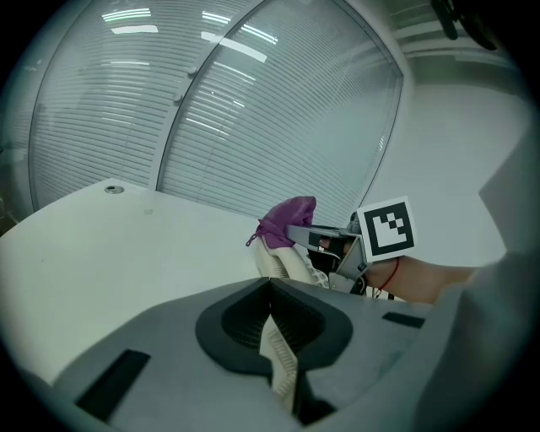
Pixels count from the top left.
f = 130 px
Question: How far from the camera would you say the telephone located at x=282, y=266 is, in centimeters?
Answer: ~23.4 cm

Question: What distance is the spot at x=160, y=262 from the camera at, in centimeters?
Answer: ~18.4 cm

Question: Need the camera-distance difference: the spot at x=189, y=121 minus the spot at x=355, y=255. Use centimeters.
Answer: ~20.3 cm

